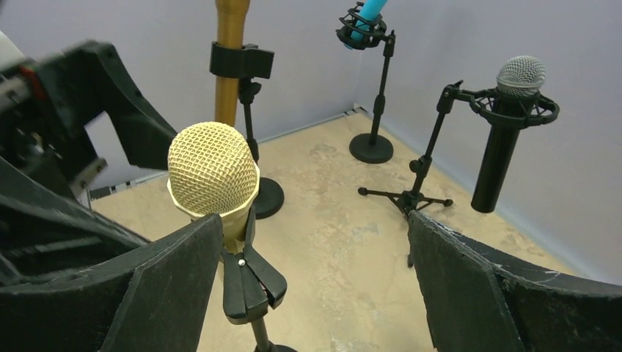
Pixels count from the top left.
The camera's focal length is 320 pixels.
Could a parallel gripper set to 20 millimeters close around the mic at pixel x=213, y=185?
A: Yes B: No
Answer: B
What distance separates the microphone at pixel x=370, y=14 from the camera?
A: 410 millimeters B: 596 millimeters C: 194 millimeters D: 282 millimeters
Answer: B
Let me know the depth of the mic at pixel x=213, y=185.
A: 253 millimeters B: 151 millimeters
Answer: B
